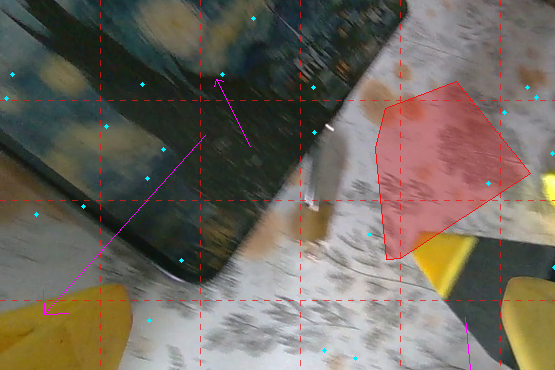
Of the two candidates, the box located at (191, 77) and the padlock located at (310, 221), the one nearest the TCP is the box.
